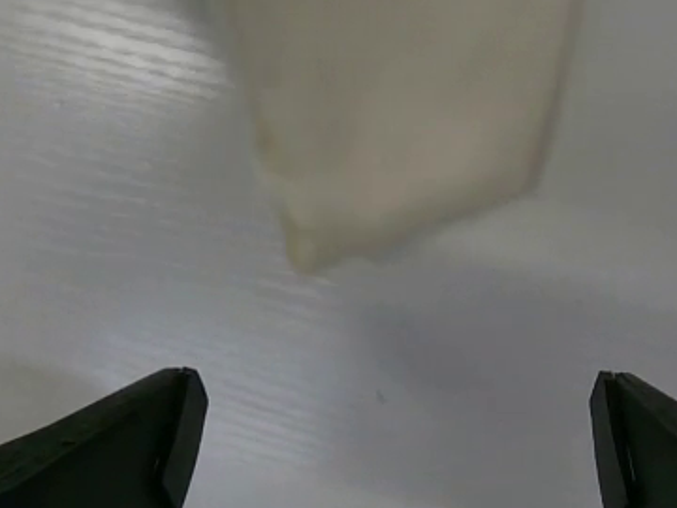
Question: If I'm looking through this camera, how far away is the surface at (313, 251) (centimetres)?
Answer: 23.8

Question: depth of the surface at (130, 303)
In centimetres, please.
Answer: 25.3

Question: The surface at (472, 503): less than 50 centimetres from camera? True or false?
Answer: True

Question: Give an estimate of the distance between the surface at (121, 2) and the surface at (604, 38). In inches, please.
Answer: 5.7

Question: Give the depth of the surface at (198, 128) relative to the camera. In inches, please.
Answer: 9.3

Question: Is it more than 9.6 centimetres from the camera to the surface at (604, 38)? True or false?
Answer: True

